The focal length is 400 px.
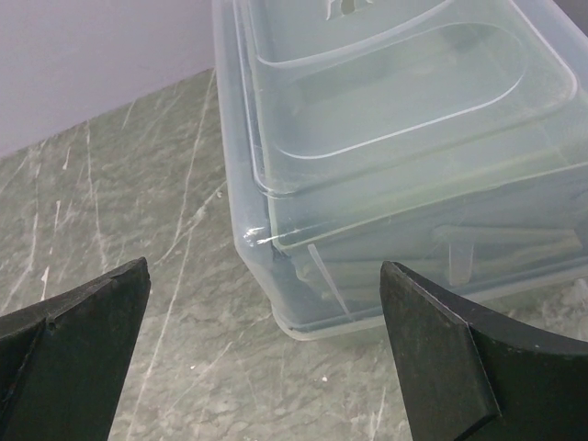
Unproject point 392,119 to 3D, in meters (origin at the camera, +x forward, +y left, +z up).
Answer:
(0.200, -0.049, 0.050)

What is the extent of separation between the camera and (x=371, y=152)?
0.636ft

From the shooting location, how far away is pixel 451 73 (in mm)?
201

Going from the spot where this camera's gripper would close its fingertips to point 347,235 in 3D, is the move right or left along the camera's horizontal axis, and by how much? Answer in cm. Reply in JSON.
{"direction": "right", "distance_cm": 3.7}

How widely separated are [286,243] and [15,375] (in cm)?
13.0

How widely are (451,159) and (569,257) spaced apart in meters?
0.112

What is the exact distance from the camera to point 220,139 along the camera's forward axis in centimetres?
54.1

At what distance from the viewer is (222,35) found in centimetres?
31.0

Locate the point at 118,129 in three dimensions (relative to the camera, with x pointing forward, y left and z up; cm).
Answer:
(62.3, 28.1, 14.6)

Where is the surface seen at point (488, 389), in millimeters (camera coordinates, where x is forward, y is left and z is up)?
(74, -36, -31)

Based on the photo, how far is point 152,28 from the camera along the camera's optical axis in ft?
1.853

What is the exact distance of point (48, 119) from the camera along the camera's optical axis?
25.88 inches

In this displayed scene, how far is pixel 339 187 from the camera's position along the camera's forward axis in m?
0.192

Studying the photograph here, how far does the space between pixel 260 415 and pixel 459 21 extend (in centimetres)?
33.4

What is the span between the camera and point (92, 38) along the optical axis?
56.1 cm

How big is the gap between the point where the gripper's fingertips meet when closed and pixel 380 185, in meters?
0.073

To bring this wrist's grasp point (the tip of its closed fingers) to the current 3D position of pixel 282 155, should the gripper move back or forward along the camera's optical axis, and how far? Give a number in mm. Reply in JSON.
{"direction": "forward", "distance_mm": 58}

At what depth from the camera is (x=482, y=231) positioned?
207 mm

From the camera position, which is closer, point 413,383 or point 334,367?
point 413,383

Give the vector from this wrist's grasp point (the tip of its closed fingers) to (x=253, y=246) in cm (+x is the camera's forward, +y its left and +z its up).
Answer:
(4.5, 0.9, 0.5)

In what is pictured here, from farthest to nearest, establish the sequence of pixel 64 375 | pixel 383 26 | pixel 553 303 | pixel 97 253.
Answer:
1. pixel 97 253
2. pixel 553 303
3. pixel 383 26
4. pixel 64 375

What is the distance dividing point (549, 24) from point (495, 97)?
51 millimetres

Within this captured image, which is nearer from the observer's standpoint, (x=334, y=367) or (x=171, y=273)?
(x=334, y=367)

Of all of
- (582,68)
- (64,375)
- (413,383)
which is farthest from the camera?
(582,68)

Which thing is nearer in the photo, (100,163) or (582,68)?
(582,68)

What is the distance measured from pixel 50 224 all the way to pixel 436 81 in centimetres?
56.3

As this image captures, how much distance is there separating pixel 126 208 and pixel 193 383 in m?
0.262
